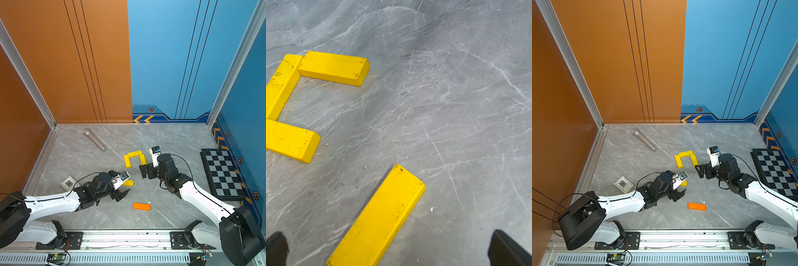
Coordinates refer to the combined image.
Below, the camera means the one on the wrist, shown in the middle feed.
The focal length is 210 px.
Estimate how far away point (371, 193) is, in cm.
19.1
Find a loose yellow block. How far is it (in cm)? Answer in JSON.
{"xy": [377, 228], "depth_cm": 16.3}
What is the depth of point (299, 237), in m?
0.19
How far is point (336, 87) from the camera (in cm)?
25.5
